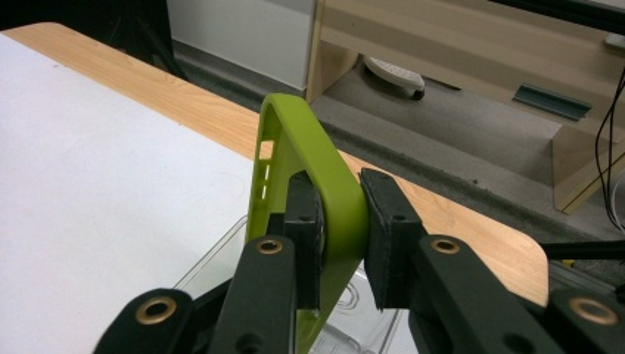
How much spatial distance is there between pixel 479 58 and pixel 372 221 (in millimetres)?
1225

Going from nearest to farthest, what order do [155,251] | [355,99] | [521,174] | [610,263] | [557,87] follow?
[155,251] → [557,87] → [610,263] → [521,174] → [355,99]

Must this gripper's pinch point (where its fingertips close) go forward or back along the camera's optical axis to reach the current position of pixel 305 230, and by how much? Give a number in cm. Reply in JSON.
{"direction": "back", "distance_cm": 3.8}

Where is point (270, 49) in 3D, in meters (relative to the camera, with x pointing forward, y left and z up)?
(1.473, 0.189, 0.585)

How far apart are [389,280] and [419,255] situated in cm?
1.2

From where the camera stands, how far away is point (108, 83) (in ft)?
1.424

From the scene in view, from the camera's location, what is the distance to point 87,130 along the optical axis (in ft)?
1.086

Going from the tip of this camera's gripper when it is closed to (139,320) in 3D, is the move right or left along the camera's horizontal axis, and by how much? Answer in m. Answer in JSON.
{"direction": "left", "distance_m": 0.038}

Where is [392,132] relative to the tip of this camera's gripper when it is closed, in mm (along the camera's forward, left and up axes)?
(1405, -376, 217)

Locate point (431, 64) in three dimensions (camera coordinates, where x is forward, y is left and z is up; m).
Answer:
(1.185, -0.444, 0.417)

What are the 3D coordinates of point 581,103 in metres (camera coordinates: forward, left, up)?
(1.023, -0.869, 0.233)

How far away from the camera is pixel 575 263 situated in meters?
1.086

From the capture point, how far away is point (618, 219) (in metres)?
1.218

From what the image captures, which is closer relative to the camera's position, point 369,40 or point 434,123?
point 369,40

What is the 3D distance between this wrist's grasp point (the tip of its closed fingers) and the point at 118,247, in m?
0.208

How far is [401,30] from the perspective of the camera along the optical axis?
3.838 ft

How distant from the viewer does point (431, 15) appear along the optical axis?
109.2cm

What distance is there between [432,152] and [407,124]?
0.699 ft

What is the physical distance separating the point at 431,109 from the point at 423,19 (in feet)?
2.202

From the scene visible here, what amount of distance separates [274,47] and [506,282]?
4.586ft

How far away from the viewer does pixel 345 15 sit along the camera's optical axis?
124.0 centimetres

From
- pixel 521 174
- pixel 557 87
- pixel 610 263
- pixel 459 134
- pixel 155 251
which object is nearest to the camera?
pixel 155 251

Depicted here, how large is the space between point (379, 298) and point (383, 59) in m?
1.312

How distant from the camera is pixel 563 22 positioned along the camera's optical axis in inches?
36.68

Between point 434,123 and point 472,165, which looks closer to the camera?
point 472,165

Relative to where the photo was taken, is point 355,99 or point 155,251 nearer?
point 155,251

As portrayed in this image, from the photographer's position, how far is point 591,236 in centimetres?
119.1
